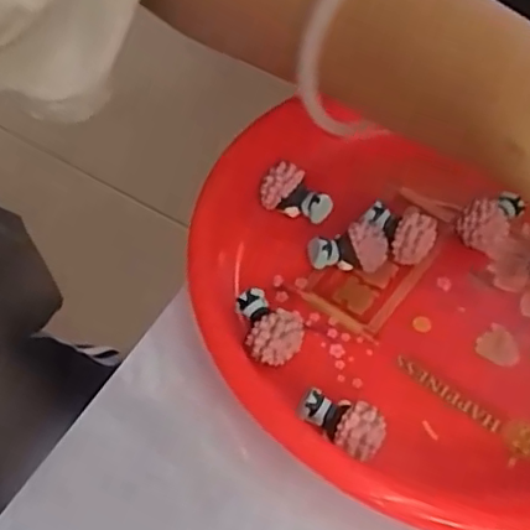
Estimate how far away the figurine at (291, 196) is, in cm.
28.9
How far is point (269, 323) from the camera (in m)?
0.245
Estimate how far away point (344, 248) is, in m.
0.267
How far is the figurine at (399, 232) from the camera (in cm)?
27.8
